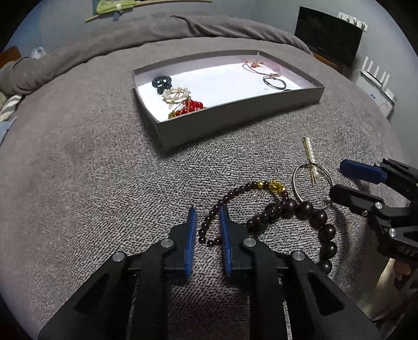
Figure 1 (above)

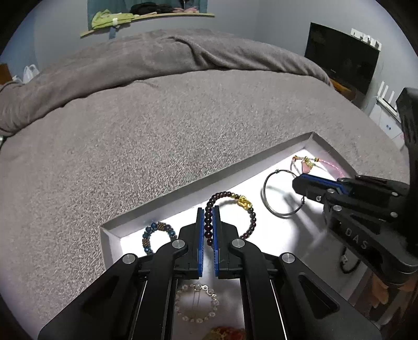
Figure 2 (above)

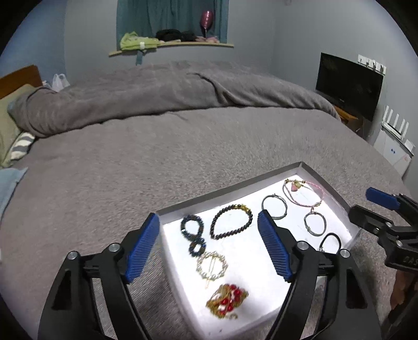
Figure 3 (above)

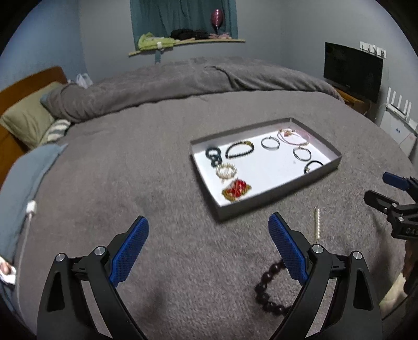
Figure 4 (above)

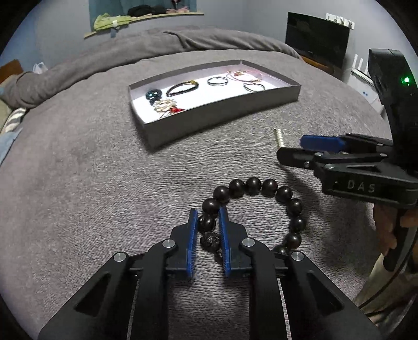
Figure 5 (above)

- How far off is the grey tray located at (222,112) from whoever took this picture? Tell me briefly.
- Maybe 19.7cm.
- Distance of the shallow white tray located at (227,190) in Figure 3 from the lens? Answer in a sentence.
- The depth is 24.8cm.
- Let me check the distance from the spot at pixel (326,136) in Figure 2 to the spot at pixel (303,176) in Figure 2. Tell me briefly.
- About 19.8cm, straight-line.
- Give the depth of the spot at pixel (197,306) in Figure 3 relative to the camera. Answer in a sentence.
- The spot at pixel (197,306) in Figure 3 sits about 14.2cm away.
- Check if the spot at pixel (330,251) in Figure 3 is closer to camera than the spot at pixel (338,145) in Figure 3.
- Yes
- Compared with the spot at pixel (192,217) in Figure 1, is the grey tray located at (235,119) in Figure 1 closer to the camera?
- No
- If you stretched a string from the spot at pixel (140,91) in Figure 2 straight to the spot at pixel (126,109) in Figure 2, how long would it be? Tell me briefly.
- 9.2cm
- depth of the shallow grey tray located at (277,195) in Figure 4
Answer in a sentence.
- It's 23.9cm away.
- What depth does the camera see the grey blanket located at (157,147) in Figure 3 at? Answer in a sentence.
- That's 38.8cm.
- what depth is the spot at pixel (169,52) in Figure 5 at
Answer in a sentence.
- I'd say 55.9cm.
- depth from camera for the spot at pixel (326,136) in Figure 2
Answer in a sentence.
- The depth is 25.6cm.
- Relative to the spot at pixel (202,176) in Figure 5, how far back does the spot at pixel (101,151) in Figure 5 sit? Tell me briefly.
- 3.2cm more distance.
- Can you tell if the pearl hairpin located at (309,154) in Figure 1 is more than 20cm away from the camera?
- No
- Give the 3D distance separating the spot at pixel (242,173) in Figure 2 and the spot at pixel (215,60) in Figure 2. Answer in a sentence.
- They're about 44.5cm apart.
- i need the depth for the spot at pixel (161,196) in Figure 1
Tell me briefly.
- Close to 12.4cm.
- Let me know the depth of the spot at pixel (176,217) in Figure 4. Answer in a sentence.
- The spot at pixel (176,217) in Figure 4 sits about 24.6cm away.
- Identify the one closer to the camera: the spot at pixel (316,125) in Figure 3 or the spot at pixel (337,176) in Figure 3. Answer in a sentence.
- The spot at pixel (337,176) in Figure 3 is the nearer one.
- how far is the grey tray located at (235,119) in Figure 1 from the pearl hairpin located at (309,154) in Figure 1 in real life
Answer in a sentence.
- I get 9.0cm.
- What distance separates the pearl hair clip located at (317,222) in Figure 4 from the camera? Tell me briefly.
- Around 19.7cm.
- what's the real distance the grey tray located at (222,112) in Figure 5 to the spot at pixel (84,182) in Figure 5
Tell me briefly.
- roughly 19.4cm
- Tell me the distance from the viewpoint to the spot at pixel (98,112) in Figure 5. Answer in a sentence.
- The spot at pixel (98,112) in Figure 5 sits about 25.8cm away.
